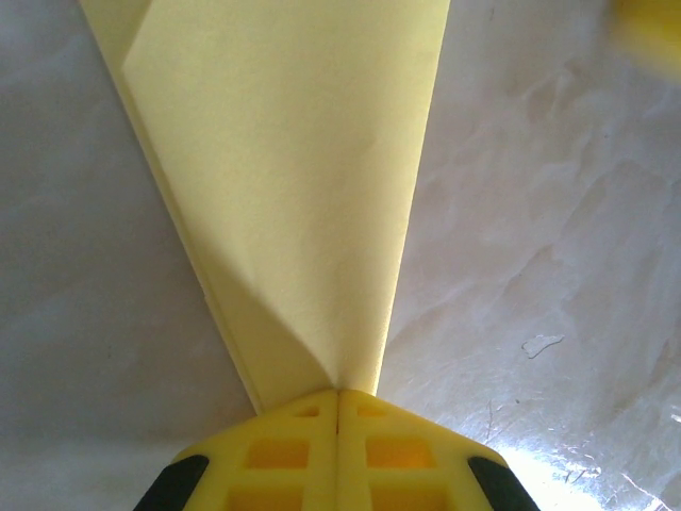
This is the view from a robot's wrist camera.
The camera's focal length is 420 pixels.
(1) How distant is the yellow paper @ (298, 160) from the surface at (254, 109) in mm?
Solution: 11
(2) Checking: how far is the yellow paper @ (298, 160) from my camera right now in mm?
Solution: 72
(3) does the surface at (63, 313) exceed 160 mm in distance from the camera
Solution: No.
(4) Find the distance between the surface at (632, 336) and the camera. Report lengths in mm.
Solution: 143
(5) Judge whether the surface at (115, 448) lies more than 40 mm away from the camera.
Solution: Yes.
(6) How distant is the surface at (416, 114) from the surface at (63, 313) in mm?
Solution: 70
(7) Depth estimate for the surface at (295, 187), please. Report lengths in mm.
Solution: 74
